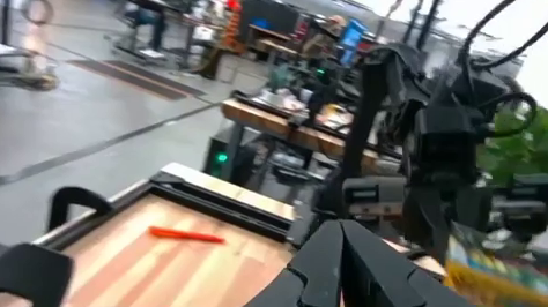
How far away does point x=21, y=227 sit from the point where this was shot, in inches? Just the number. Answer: 77.2
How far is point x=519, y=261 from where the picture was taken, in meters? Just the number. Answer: 0.288
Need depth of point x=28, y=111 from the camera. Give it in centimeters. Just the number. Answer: 333.0
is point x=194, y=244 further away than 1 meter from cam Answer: no
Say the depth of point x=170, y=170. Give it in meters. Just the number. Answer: 0.929
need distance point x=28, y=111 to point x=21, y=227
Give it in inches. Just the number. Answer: 68.1
